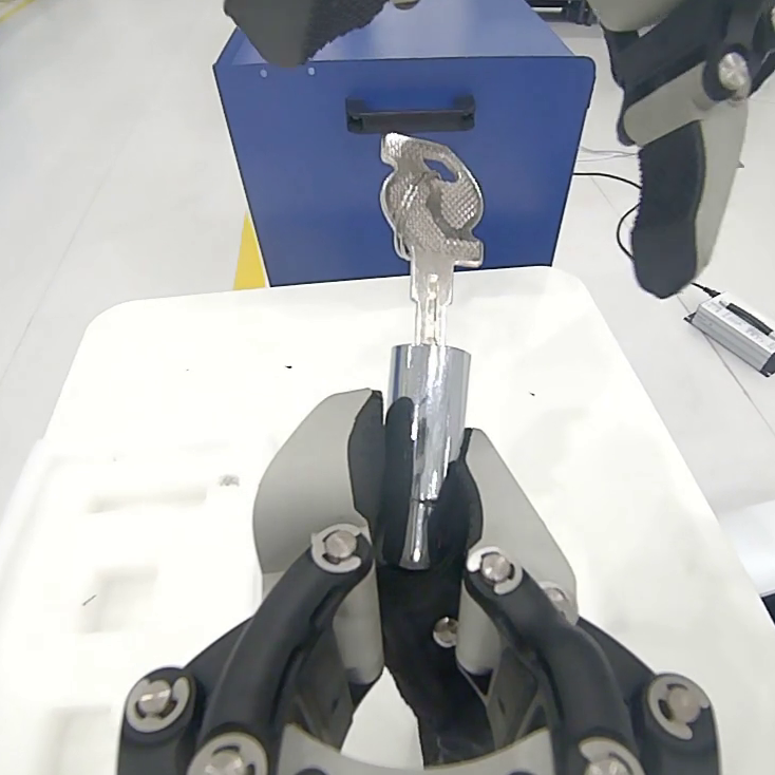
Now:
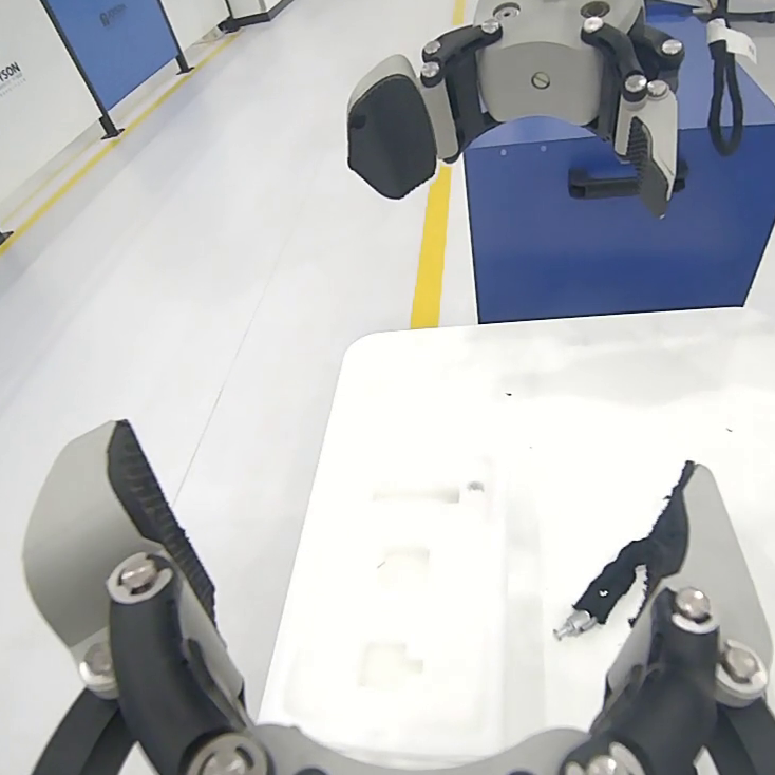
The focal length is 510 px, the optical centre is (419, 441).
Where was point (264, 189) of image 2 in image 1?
[60, 159]
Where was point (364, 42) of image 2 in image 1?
[186, 10]
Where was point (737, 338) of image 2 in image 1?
[541, 297]
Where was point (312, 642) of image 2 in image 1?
out of view
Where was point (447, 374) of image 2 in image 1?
[215, 346]
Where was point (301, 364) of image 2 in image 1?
hidden
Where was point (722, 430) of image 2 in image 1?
[525, 393]
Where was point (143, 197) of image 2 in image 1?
out of view
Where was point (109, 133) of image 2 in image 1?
out of view
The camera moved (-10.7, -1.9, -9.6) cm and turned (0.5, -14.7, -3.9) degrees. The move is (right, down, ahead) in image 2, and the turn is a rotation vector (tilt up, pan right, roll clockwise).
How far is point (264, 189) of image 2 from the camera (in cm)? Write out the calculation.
Match in image 1: (60, 159)
Lens distortion: too large to triangulate
Estimated depth ≈ 259.8 cm
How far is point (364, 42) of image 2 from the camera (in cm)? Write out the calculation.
Match in image 1: (186, 10)
Lens distortion: too large to triangulate
Estimated depth ≈ 403.1 cm
